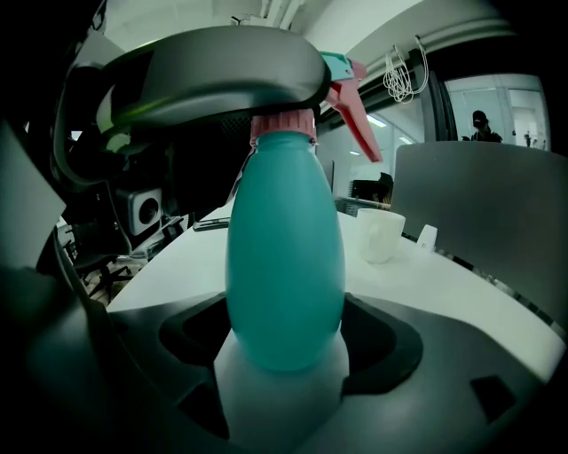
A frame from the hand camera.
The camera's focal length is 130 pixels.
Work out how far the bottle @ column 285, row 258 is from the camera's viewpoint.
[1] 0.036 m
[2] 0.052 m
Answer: [2] 0.052 m
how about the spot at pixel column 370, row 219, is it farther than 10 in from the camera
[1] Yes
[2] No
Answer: [2] No
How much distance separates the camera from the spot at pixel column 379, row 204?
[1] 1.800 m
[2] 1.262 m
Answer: [2] 1.262 m
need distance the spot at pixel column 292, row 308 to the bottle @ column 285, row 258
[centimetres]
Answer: 2.2 cm
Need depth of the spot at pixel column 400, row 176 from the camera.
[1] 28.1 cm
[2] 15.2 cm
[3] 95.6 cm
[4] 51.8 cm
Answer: [1] 28.1 cm
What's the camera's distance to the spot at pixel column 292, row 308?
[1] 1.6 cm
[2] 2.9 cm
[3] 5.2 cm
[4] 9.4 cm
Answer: [3] 5.2 cm
